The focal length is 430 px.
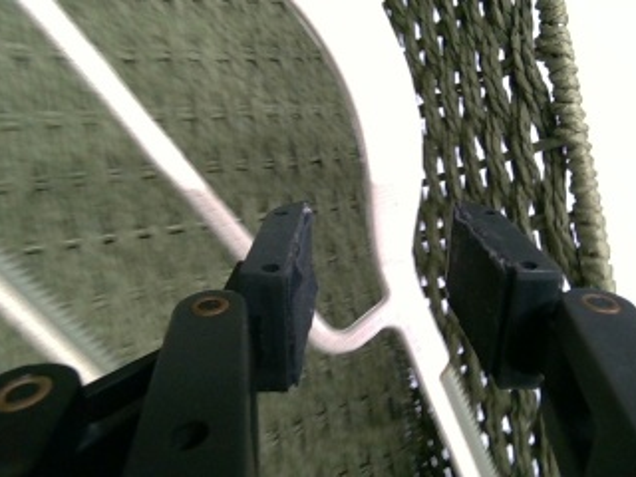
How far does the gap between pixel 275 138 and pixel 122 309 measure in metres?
0.095

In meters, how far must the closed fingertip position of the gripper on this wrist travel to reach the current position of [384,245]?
0.012

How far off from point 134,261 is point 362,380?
0.115 metres

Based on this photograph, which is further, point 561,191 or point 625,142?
point 625,142

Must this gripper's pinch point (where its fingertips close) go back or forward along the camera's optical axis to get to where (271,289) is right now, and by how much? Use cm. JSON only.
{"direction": "back", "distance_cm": 3.3}

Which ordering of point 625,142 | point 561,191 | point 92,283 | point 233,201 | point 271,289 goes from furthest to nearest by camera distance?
1. point 625,142
2. point 233,201
3. point 92,283
4. point 561,191
5. point 271,289

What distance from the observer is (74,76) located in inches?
6.77

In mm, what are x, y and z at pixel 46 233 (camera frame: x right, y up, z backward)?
(-99, 2, -166)

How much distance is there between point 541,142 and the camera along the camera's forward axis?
0.118m

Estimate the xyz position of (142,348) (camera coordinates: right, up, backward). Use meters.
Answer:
(-0.068, -0.043, -0.174)

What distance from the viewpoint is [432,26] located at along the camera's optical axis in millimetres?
155

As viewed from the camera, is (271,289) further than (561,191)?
No

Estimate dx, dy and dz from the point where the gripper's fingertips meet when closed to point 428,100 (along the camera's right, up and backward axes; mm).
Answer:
(23, 55, -52)

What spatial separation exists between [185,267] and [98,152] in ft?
0.181

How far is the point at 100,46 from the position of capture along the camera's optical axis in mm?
176

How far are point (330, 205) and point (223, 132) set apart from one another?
0.058m

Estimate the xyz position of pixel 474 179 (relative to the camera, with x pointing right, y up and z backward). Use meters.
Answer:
(0.054, 0.020, -0.146)

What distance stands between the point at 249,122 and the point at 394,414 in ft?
0.509

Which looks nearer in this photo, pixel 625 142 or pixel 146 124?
pixel 146 124

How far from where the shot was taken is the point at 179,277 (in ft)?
0.591

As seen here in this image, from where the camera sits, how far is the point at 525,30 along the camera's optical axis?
11.8 centimetres

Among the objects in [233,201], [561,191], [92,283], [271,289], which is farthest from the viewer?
[233,201]

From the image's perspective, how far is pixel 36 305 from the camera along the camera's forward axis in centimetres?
16.3

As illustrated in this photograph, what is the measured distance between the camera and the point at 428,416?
0.209m

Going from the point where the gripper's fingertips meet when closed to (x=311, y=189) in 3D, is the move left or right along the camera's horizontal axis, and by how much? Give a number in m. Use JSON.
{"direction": "left", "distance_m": 0.022}

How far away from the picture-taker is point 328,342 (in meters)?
0.124

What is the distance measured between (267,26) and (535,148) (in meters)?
0.137
